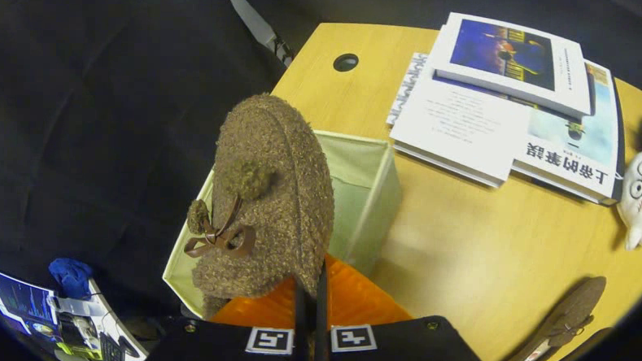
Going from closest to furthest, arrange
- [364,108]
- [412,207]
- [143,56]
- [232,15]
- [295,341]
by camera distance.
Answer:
[295,341] → [412,207] → [364,108] → [143,56] → [232,15]

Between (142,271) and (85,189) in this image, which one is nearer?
(85,189)

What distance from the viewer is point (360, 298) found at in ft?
0.32

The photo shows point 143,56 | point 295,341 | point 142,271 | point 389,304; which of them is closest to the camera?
point 295,341

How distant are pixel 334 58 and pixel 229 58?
44.1 centimetres

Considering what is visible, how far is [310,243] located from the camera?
0.376 feet

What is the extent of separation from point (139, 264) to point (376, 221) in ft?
3.18

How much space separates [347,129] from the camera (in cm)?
45.5

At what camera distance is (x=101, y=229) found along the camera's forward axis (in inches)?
25.02

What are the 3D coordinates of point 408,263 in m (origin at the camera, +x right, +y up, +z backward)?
(0.119, -0.133, -0.336)

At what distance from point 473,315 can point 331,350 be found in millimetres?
329

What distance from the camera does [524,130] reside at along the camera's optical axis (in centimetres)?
25.6

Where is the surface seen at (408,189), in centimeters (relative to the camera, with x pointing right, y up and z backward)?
(12.6, -1.6, -37.0)

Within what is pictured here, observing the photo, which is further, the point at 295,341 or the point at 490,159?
the point at 490,159

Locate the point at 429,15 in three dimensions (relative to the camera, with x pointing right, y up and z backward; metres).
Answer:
(0.243, 0.401, -0.440)

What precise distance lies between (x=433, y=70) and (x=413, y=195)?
0.698ft

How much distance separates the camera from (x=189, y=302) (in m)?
0.26

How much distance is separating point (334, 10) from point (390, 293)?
72.7 cm

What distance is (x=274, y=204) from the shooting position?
0.392ft

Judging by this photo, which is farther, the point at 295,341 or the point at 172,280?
the point at 172,280

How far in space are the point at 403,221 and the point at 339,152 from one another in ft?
0.51

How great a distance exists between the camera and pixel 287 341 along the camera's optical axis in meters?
0.07

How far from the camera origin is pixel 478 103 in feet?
0.96
